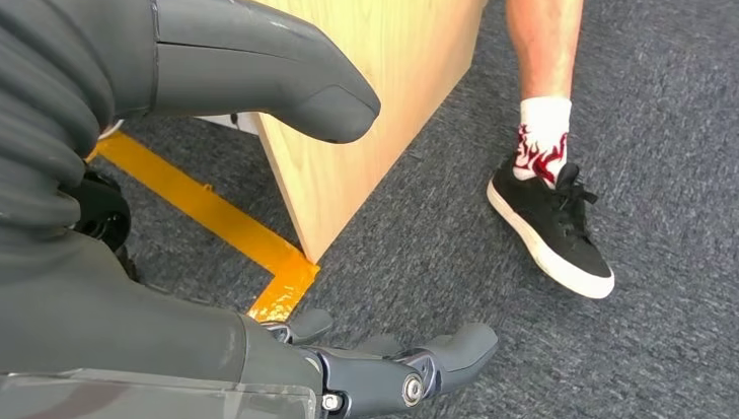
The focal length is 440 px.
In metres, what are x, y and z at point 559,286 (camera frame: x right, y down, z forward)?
(0.326, 0.133, 0.738)

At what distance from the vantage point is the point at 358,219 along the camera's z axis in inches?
31.59

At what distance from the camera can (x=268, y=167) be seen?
869 millimetres

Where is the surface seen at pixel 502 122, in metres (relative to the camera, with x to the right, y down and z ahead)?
(0.278, -0.182, 0.914)

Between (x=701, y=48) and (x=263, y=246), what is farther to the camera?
(x=701, y=48)

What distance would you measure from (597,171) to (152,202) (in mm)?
864

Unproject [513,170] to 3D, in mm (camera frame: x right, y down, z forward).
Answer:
(248, -66, 749)

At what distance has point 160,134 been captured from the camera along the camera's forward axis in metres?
0.91

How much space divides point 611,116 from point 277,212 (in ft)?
2.38

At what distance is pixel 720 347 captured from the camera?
680 millimetres

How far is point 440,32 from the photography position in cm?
74.1

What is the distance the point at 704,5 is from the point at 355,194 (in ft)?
3.47

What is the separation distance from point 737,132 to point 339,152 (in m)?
0.86

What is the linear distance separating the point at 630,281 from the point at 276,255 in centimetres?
61.9

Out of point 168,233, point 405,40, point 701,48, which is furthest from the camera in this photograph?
point 701,48

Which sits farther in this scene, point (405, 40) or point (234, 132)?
point (234, 132)

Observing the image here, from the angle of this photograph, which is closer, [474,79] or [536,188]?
[536,188]

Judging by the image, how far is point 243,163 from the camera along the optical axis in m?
0.88

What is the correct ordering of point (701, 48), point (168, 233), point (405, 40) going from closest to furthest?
point (405, 40), point (168, 233), point (701, 48)

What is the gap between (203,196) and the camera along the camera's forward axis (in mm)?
840

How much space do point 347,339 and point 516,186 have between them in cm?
37.9

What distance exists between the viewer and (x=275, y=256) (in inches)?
30.51

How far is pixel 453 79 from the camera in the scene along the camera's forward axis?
0.93 metres
